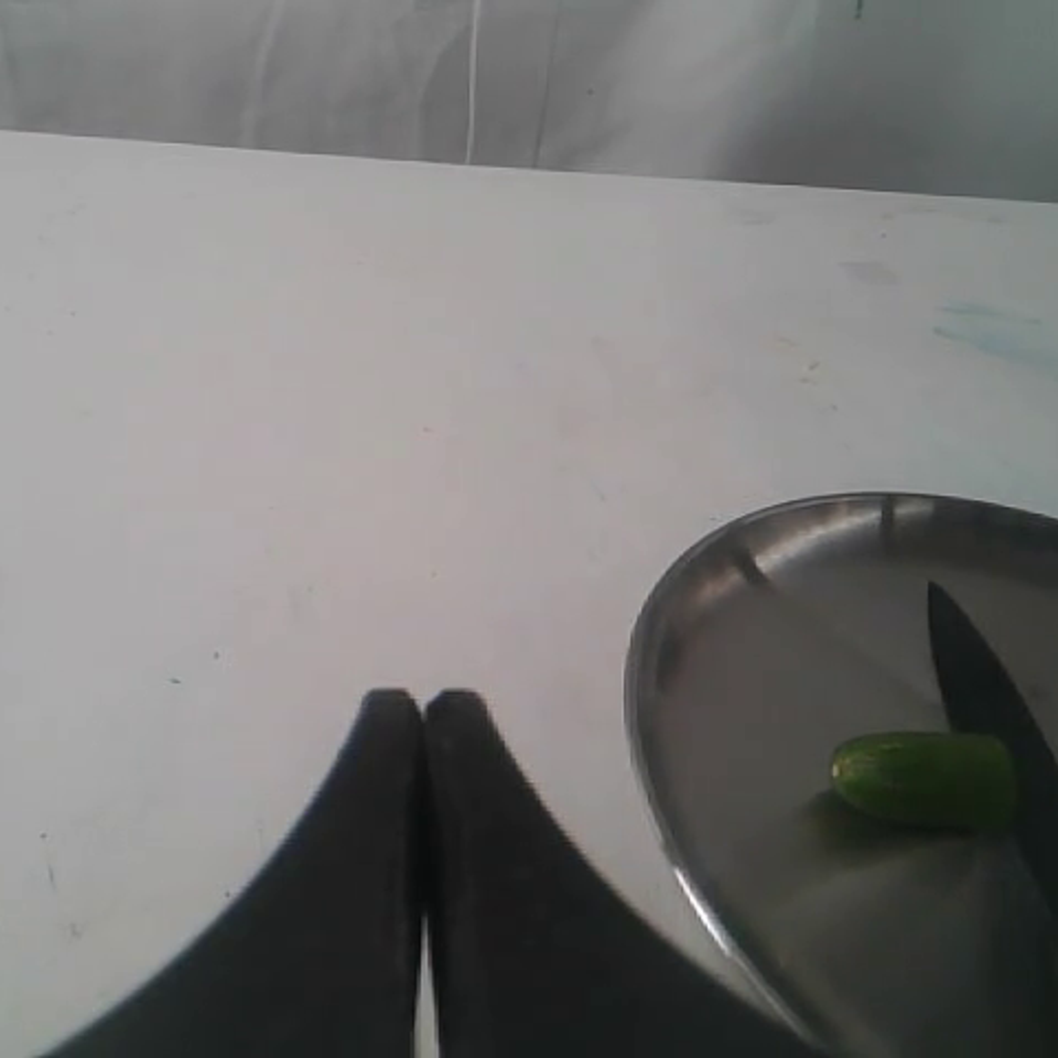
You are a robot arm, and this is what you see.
The estimated width of the vegetable near (922, 776) is 26 millimeters.
Along its longest axis, the vegetable near (922, 776) measures 49 millimeters.
The straight-line distance between the bare white table near (148, 441) and the vegetable near (922, 776) is 294 millimeters.
The bare white table near (148, 441) lies at roughly 432 millimeters from the camera.
